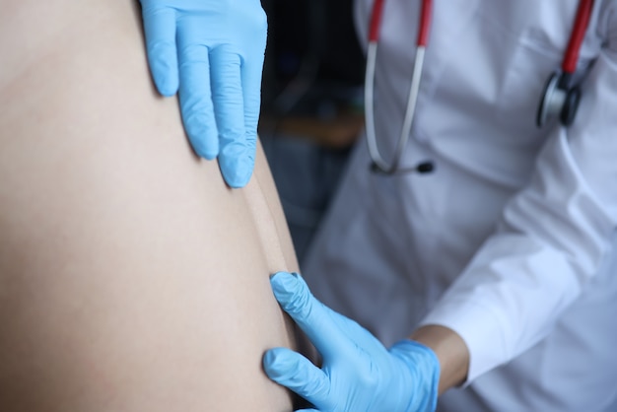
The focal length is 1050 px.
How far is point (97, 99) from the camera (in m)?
0.622
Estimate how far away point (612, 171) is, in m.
0.840
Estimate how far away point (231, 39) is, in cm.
68.8
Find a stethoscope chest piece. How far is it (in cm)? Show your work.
Pixel: (558, 101)
Opposite edges: (543, 125), (566, 74)
Span in pixels = sqrt((566 - 543)^2 + (125 - 74)^2) = 56 px
True span ≈ 4.5 cm
Depth = focal length * true span / span in pixels = 1050 * 4.5 / 56 = 84.4 cm
